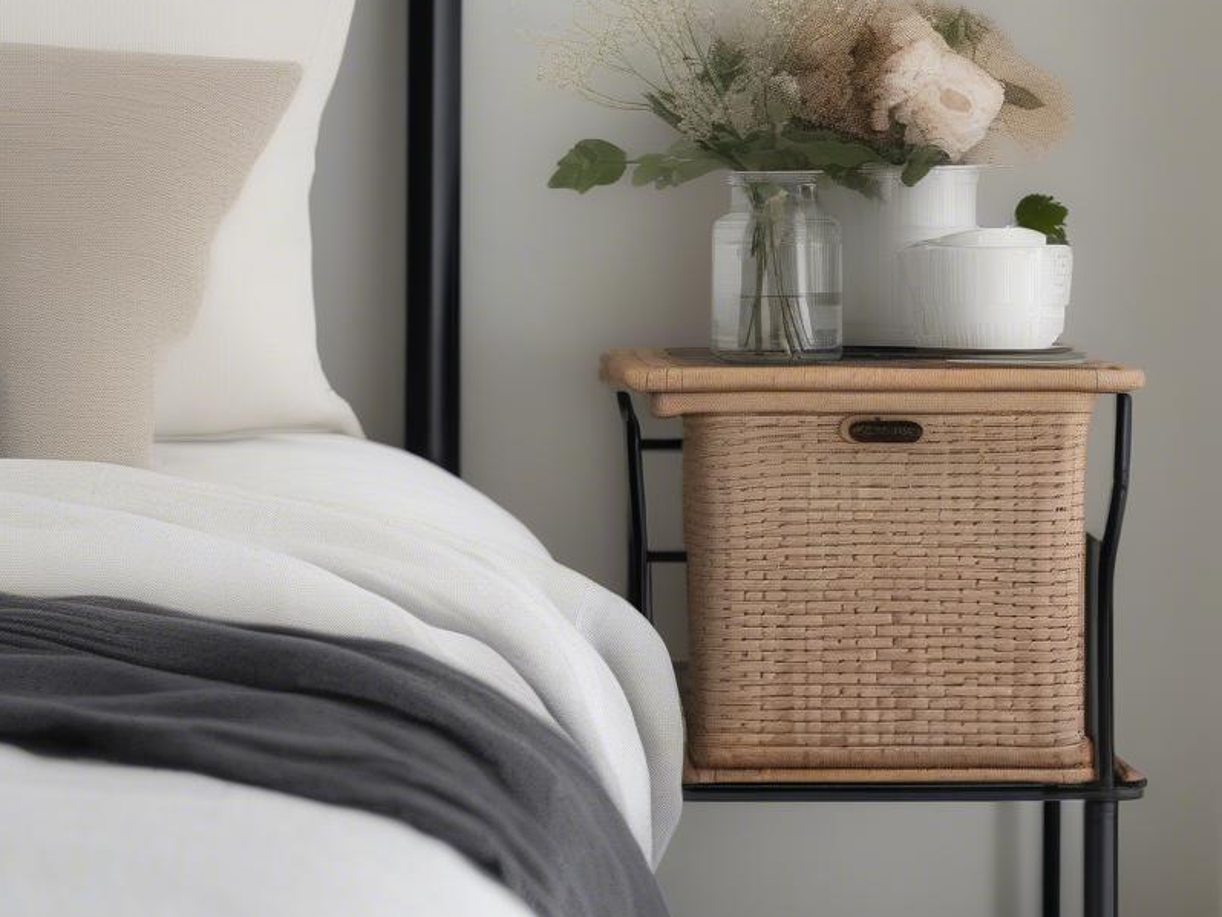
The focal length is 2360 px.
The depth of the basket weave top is 5.4 feet.
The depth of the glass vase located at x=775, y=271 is 5.6 feet.
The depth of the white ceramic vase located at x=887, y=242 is 6.0 feet.
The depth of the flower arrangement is 5.9 feet.
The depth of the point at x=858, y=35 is 5.8 feet.
